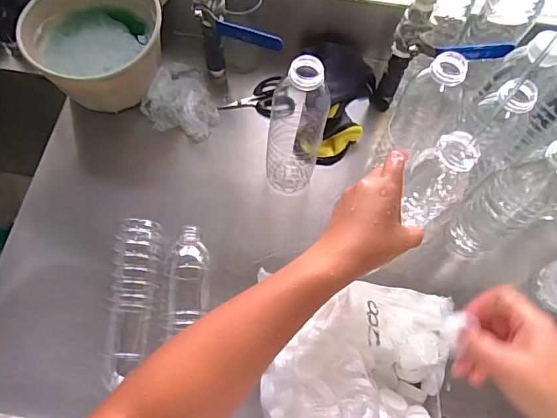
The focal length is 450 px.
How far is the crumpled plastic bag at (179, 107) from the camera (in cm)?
63.1
